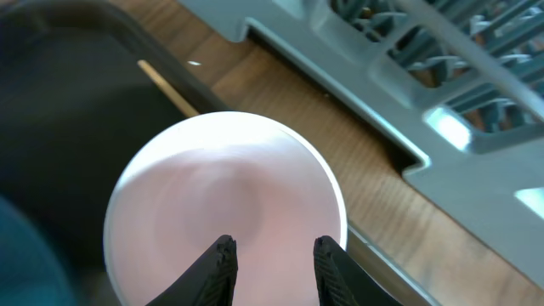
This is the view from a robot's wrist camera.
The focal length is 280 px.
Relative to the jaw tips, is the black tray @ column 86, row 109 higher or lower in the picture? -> higher
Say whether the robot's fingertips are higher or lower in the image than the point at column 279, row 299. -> higher
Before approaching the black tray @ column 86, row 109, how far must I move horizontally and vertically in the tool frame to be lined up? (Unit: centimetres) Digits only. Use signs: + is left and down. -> +11.3, -2.4
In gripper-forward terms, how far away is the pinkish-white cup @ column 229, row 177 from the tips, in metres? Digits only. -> 0.057
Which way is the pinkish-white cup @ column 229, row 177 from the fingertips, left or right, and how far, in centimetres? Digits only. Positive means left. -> +2.3
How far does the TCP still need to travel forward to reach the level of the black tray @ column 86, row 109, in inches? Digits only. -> 3.5
